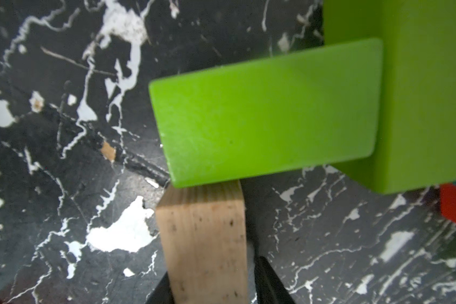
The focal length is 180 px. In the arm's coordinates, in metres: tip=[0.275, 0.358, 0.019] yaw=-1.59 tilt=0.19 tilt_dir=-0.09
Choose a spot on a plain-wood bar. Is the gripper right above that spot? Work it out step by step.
Plain-wood bar: at (206, 251)
Spot straight below the gripper: (232, 268)
Offset right in the picture ≈ -0.012 m
Offset up in the picture ≈ 0.033 m
Picture right, in the arm's axes = (cos(yaw), sin(yaw)) = (cos(-1.59), sin(-1.59)) = (-0.019, -1.000)
Picture up, in the arm's axes = (-sin(yaw), cos(yaw)) = (1.000, -0.019)
Move = offset right * picture right + offset up * picture up = -0.012 * (-0.019, -1.000) + 0.033 * (1.000, -0.019) = (0.033, 0.011) m
Target = tip + move = (0.275, 0.358) + (0.033, 0.011) = (0.308, 0.369) m
Distance to move = sqrt(0.033^2 + 0.011^2) = 0.035 m
Lined up (within 0.02 m)? 0.035 >= 0.02, so no
